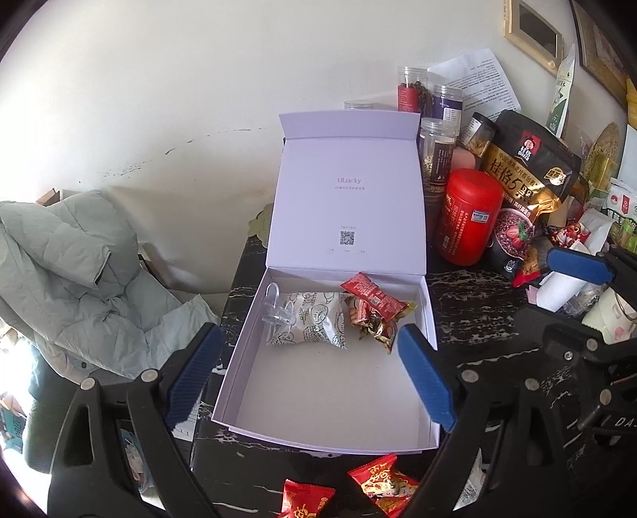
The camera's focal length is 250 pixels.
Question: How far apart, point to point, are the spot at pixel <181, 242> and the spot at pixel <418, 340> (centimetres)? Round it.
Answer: 74 cm

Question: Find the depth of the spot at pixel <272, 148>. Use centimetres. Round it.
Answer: 49 cm

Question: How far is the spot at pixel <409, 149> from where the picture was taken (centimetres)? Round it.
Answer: 35 cm

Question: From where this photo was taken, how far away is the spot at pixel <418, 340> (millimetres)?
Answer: 94 mm

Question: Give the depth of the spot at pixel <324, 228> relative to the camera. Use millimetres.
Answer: 341 mm

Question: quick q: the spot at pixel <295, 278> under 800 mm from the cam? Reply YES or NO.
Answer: YES

